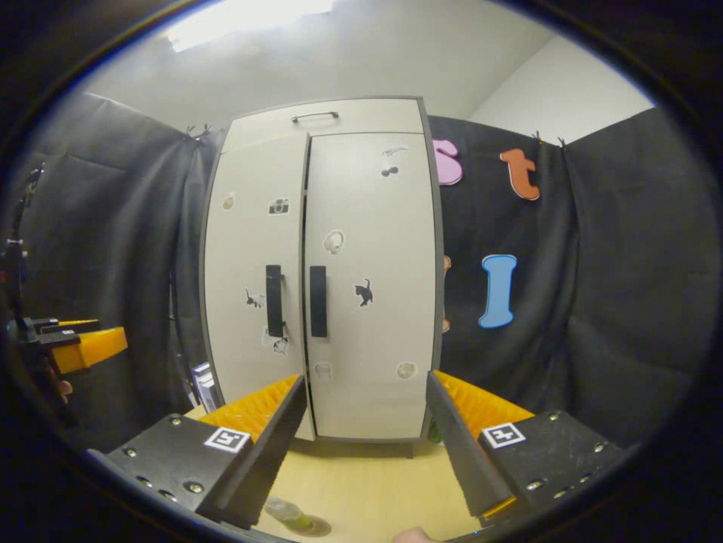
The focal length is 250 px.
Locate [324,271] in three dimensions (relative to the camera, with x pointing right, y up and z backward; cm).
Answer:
(-7.0, 0.1, -46.2)

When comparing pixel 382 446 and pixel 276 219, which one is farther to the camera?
pixel 382 446

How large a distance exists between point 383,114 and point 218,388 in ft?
2.85

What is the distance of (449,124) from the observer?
0.80 meters

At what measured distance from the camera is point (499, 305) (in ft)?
2.68

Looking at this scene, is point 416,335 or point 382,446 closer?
point 416,335

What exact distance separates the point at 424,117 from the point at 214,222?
0.57 m

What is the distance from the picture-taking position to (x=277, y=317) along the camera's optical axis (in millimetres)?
449

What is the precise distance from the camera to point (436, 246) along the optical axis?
0.45 m

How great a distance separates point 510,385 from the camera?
815 millimetres

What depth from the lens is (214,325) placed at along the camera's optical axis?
464 millimetres

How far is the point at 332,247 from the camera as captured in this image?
0.47 metres

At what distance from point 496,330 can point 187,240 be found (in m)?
1.27

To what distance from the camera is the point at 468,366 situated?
32.80 inches

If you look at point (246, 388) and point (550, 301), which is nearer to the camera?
point (246, 388)

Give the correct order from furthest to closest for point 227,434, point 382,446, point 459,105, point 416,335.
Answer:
1. point 459,105
2. point 382,446
3. point 416,335
4. point 227,434

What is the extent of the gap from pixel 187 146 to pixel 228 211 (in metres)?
0.70

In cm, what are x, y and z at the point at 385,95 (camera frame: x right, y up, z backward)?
(6.2, 53.6, -48.2)

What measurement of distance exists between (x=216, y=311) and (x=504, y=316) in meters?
0.96

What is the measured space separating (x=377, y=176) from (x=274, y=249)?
0.27 m

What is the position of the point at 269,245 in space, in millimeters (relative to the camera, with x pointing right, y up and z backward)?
(-182, 59, -455)

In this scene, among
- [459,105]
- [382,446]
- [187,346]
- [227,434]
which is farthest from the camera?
[459,105]

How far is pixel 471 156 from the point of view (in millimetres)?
792
